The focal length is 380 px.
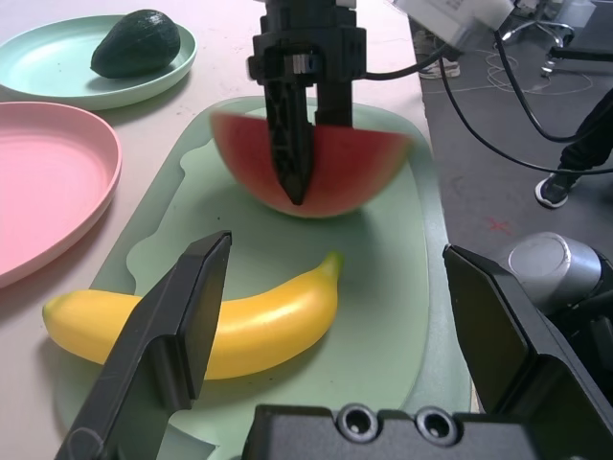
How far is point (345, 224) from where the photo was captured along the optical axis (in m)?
0.261

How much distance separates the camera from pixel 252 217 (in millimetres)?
264

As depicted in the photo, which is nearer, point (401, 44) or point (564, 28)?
point (401, 44)

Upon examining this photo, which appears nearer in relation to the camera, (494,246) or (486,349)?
(486,349)

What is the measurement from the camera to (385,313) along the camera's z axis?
0.704 feet

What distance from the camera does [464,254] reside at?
111mm

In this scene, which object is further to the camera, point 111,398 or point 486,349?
point 486,349

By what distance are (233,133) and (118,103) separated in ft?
0.552

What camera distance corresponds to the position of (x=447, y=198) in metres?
1.404

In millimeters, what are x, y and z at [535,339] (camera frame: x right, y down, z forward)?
(48, 23, 79)

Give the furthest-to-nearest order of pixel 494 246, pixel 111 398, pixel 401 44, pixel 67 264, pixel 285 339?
pixel 494 246 > pixel 401 44 > pixel 67 264 > pixel 285 339 > pixel 111 398

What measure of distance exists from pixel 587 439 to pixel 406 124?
316 millimetres

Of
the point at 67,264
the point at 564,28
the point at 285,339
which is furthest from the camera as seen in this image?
the point at 564,28

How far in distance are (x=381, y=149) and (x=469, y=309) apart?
121 mm

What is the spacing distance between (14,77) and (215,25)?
24.4cm

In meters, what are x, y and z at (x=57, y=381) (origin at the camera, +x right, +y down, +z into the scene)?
(-0.124, 0.075, 0.187)

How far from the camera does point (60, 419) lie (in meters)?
0.176

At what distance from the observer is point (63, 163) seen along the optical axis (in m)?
0.287

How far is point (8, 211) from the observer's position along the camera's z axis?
0.253m

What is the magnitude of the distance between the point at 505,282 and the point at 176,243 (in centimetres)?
20.3

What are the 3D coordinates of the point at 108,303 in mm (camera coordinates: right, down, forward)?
(-92, 33, 174)

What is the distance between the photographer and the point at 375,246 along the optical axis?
0.248m

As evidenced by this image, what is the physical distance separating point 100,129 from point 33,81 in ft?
0.479
